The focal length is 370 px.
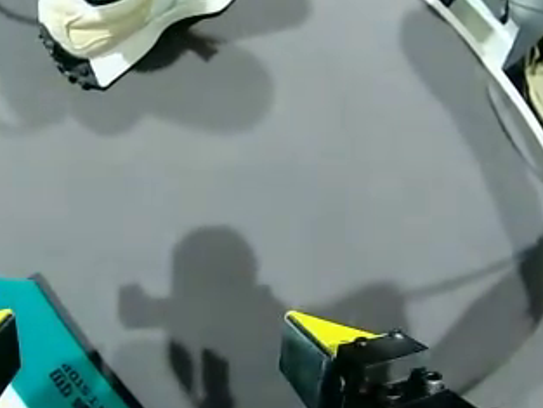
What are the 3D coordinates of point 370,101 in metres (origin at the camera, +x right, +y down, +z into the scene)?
(0.114, -0.108, 0.386)

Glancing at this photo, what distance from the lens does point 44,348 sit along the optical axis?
0.20 meters

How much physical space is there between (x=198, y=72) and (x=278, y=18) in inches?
4.83

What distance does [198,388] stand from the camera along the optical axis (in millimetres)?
286

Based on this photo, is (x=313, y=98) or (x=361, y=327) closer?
(x=361, y=327)

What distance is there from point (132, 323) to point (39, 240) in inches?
4.47

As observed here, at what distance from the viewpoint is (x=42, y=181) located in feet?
0.95

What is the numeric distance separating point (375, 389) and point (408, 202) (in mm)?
321

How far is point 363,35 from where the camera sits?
1.341 feet

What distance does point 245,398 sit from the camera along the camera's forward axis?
0.29 metres

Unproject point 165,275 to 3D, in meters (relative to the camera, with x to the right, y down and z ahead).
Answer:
(-0.088, 0.061, 0.300)

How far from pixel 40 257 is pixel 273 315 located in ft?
0.70

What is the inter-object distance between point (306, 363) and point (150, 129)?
0.28 m

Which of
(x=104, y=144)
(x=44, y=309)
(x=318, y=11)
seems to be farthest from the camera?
(x=318, y=11)

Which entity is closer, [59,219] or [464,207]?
[59,219]

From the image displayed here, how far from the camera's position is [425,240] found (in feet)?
1.20

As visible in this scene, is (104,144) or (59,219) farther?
(104,144)

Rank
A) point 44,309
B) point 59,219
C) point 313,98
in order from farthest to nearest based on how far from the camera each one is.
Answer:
point 313,98
point 59,219
point 44,309

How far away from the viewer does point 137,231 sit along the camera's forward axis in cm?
30.2

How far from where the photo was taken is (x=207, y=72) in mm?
350

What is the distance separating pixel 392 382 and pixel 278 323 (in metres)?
0.25

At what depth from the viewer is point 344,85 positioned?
0.38 metres

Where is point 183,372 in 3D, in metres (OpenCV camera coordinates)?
(-0.068, 0.145, 0.286)
